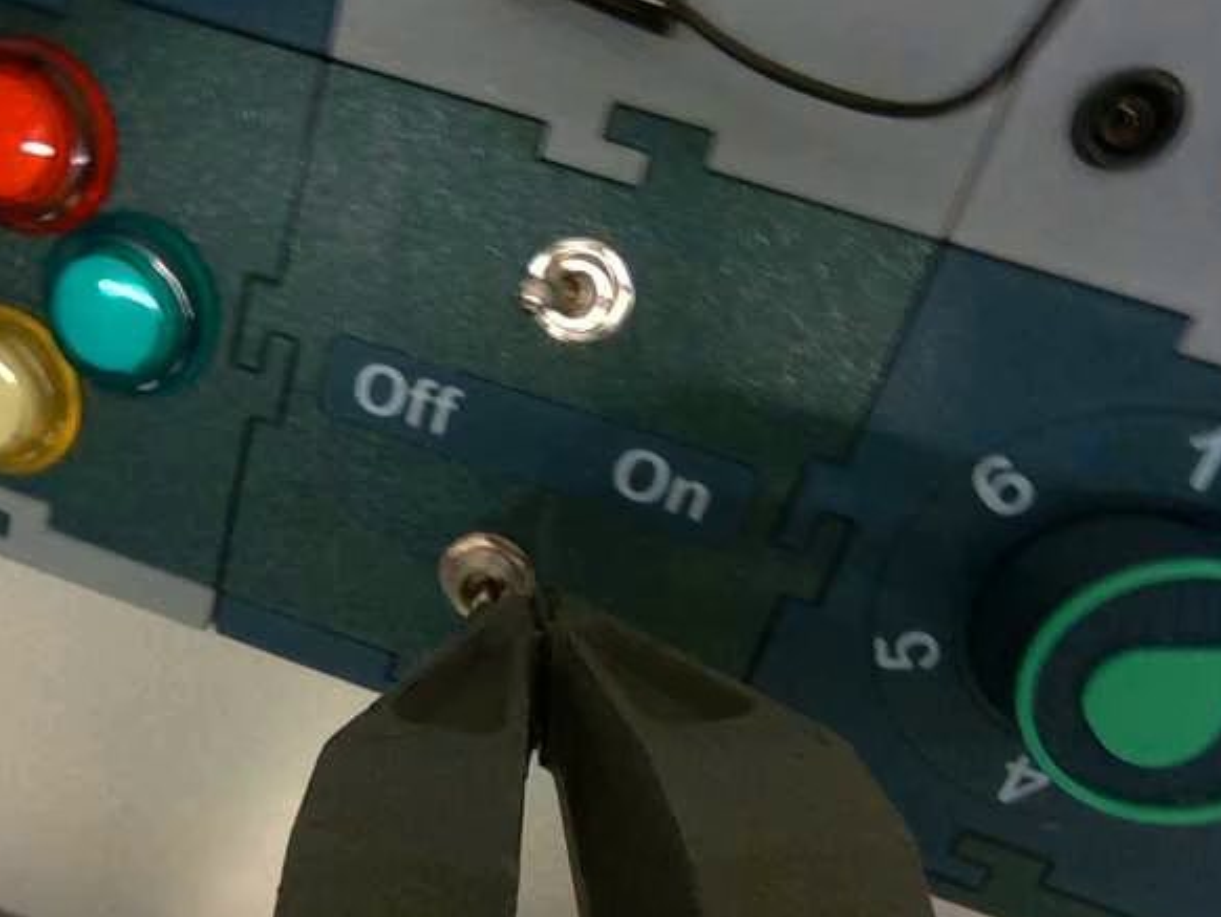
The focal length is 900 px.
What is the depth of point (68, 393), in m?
0.168
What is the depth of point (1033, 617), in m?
0.131
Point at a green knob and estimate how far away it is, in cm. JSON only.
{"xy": [1198, 685], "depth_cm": 12.5}
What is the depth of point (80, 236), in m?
0.156
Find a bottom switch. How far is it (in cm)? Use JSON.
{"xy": [485, 569], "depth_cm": 16.1}
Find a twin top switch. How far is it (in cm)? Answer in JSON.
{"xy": [573, 288], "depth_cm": 14.6}
